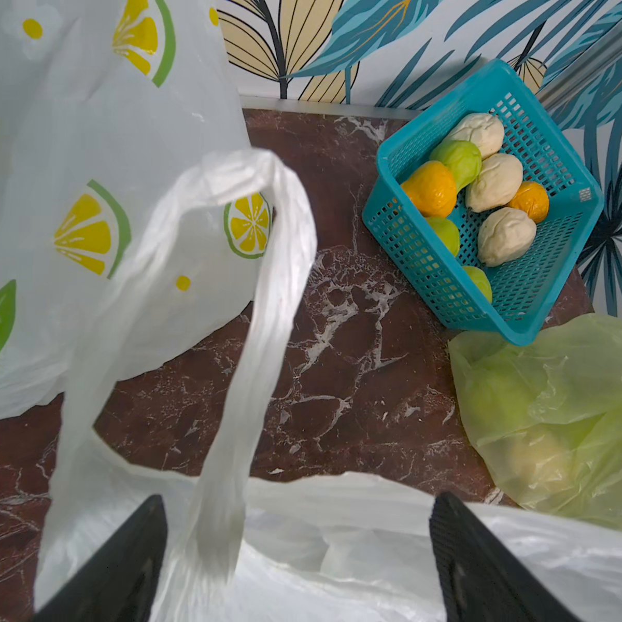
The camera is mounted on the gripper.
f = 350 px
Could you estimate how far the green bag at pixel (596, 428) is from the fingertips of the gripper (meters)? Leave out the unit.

0.43

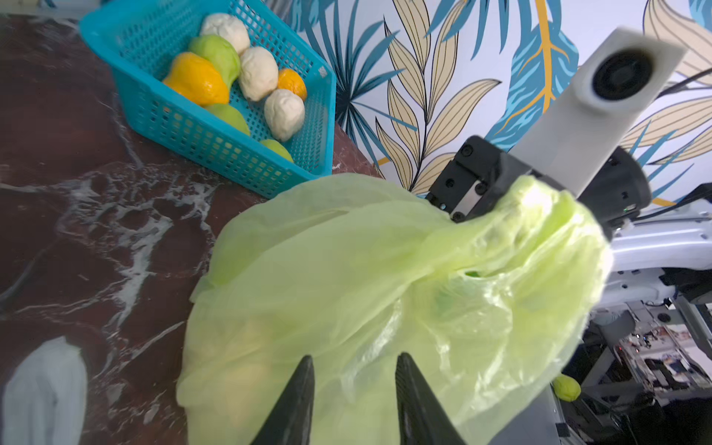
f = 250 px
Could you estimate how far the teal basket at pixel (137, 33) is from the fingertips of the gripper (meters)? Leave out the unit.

0.38

